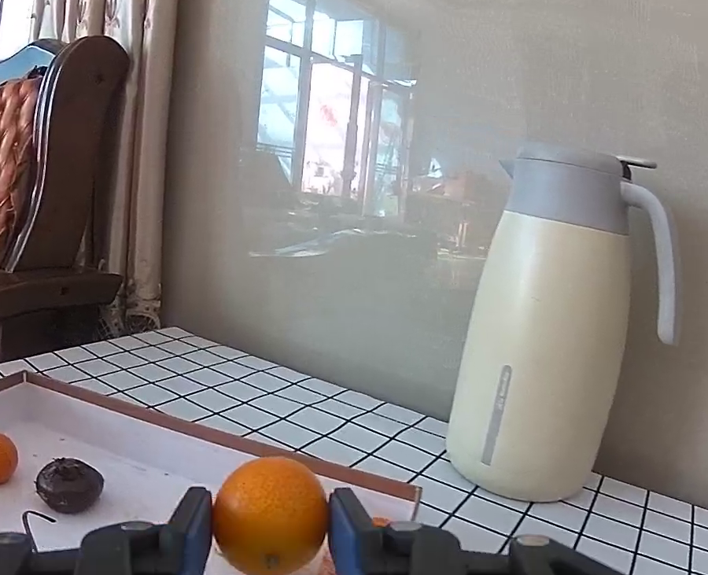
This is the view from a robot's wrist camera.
Prompt: Camera-to-spot at pixel (60, 252) range? Measure in m.
Response: 0.734 m

Prompt: From the camera's point of view, is the spot at pixel (551, 388) more than 0.2 m away?
Response: Yes

Prompt: From the spot at pixel (307, 98), how far is the spot at pixel (672, 33)? Measure in m.
Response: 0.426 m

Prompt: dist the spot at pixel (531, 428) to the spot at pixel (91, 384)? Measure in m.
Response: 0.419 m

Prompt: Quick one: depth of the spot at pixel (91, 384)? Measure in m.
Response: 0.548 m

